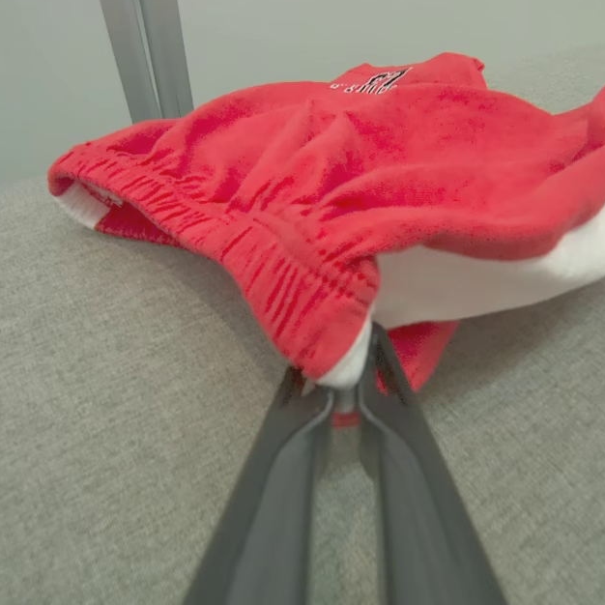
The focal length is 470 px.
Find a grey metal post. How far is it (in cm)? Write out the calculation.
Location: (146, 47)
Opposite edges: (113, 52), (182, 40)
Apparent span = √((182 - 113)² + (52 - 40)²) = 70 px
Actual span ≈ 7.5 cm
Depth = focal length · actual span / apparent span = 470 · 7.5 / 70 = 50.4 cm
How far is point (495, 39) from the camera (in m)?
0.771
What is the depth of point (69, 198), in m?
0.198
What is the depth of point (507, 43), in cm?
79.3
